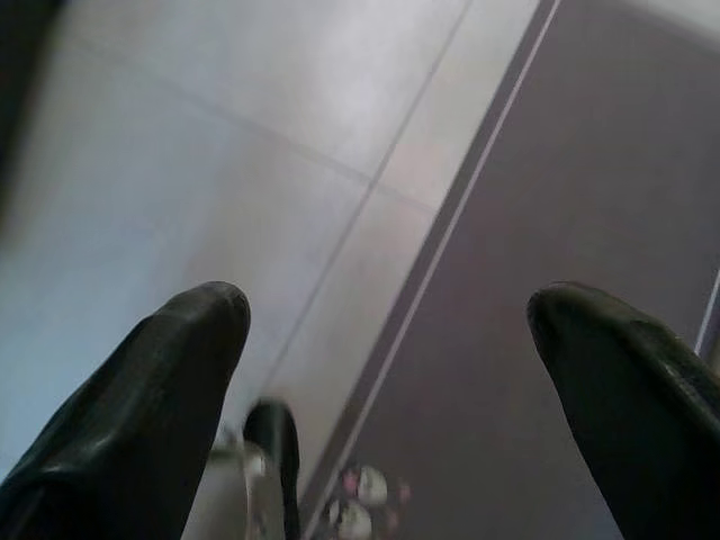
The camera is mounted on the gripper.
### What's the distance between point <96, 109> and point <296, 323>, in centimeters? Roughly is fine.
About 53 cm, straight-line.

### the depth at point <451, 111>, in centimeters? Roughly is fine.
Point <451, 111> sits about 74 cm away.

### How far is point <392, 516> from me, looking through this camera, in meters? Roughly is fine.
Around 0.62 m.

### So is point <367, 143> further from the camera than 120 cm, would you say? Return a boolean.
false

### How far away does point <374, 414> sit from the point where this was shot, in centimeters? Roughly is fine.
The camera is 64 cm from point <374, 414>.

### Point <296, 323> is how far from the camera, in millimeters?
Estimated at 647 mm.

